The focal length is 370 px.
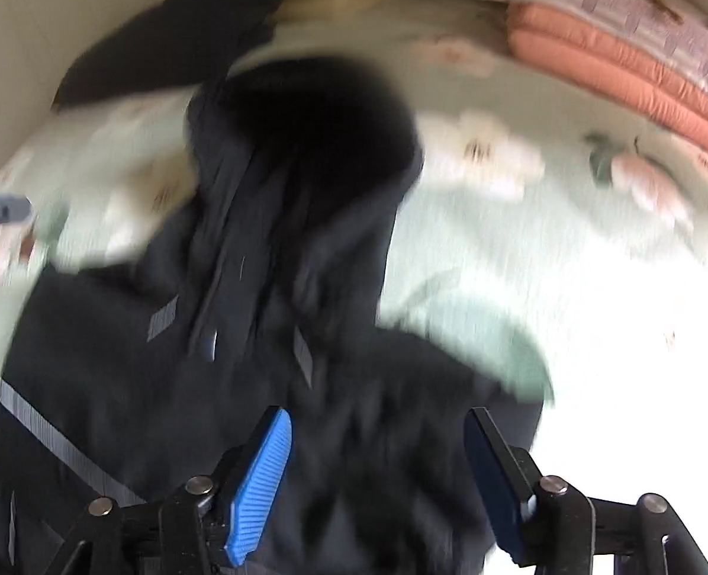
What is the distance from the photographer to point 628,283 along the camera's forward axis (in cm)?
43.1

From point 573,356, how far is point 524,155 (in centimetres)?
29.6

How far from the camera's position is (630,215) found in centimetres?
49.1

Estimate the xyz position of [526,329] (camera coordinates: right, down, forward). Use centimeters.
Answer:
(20.8, 4.8, 40.1)

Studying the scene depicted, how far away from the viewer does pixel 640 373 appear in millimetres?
360

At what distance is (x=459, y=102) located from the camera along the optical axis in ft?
1.72

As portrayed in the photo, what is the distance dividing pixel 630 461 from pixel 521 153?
44.7 centimetres

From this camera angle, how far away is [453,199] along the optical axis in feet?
1.44

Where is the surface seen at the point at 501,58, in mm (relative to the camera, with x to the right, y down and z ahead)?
(325, -539, 664)

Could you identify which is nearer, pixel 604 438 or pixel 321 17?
pixel 604 438

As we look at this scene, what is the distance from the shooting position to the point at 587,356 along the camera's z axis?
0.38 metres

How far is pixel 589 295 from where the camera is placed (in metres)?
0.42

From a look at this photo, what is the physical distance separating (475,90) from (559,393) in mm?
521

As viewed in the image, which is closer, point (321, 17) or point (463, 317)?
point (463, 317)

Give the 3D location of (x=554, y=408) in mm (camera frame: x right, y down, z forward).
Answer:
(226, 134, 348)

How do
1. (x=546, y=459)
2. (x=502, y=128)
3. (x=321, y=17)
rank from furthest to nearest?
(x=321, y=17)
(x=502, y=128)
(x=546, y=459)

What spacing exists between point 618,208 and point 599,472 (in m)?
0.44

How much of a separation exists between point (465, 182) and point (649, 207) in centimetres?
41.5

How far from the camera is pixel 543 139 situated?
0.50m

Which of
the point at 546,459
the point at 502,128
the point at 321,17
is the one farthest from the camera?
the point at 321,17

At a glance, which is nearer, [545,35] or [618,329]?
[618,329]

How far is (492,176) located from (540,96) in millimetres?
321

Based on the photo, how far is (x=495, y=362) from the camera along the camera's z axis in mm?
380
